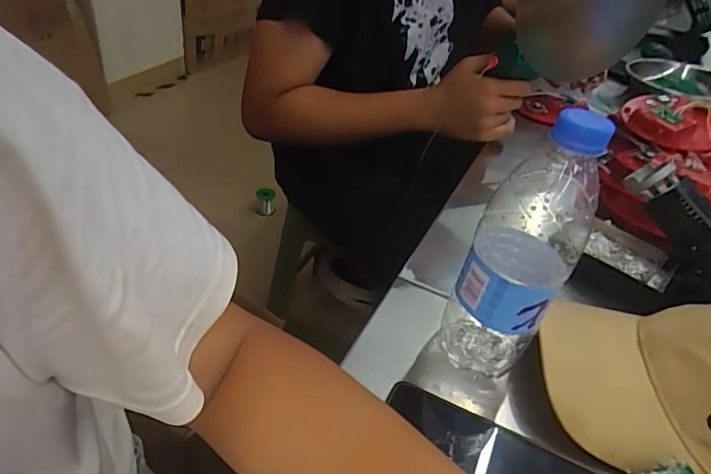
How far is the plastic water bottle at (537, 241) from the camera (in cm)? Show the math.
Edges: (593, 112), (463, 370)
Physical size ≈ 20.5 cm
Size in pixels = √((593 - 463)² + (370 - 112)²) = 289 px
Focal length ≈ 500 px
Depth = focal length · physical size / size in pixels = 500 · 20.5 / 289 = 35.5 cm
